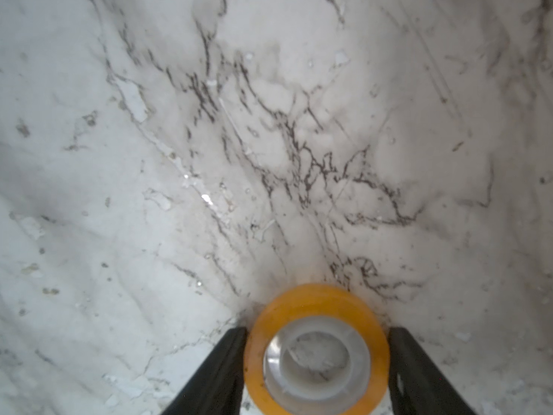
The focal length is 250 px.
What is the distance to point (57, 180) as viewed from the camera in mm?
98

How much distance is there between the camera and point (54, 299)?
108 mm

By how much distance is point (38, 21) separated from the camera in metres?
0.088

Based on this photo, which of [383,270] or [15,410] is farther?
[15,410]

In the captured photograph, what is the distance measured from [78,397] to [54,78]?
113mm

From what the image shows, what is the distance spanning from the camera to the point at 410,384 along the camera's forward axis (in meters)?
0.070

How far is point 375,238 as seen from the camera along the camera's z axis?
0.087 metres

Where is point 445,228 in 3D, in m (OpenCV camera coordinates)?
(0.061, 0.007, 0.082)

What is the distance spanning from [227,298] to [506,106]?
0.115 metres

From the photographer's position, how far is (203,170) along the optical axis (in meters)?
0.090

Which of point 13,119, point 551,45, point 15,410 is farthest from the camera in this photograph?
point 15,410

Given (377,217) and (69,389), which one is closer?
(377,217)

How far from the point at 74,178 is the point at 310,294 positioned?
90 millimetres

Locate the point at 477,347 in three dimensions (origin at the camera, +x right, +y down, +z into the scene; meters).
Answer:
(0.079, 0.051, 0.089)

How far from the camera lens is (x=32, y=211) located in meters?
0.101

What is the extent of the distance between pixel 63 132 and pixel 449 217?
0.135m

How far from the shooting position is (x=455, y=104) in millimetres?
75

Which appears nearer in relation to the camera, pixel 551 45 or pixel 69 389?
pixel 551 45

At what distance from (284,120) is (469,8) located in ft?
0.216

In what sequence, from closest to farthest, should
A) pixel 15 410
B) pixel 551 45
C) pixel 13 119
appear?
pixel 551 45 < pixel 13 119 < pixel 15 410

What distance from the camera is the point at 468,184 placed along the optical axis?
7.9cm

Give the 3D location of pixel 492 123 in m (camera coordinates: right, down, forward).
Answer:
(0.072, -0.026, 0.074)

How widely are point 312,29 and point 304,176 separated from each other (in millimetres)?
43
